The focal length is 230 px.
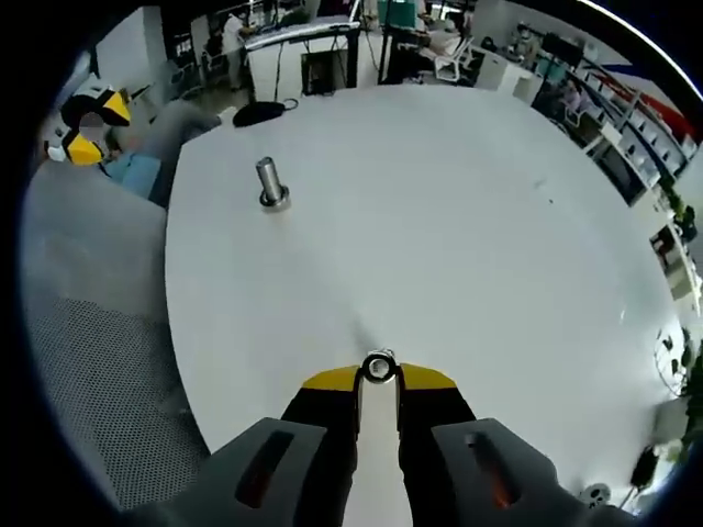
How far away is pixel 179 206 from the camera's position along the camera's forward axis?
256 millimetres

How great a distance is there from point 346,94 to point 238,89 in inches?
135.68

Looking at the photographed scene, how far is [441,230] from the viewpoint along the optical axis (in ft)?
0.840

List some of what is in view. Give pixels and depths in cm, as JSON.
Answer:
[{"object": "washer", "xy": [379, 366], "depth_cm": 11.9}]

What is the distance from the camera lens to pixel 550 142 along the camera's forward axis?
458mm

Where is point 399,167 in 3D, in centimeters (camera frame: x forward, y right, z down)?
(30.4, 4.4, -13.5)

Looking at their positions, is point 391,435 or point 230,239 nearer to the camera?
point 391,435

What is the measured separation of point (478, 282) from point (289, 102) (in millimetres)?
513

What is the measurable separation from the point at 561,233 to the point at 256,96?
7.106ft

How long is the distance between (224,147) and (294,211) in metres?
0.239

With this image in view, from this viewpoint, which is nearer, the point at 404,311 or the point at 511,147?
the point at 404,311

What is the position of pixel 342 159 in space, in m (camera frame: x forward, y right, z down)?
(0.304, -0.036, -0.147)

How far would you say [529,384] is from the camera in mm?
176

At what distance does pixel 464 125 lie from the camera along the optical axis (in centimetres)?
39.7

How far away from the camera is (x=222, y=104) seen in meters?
2.065

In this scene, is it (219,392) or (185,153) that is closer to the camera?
(219,392)

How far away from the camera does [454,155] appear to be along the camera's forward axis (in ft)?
1.093

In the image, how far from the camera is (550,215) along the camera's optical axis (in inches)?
11.59
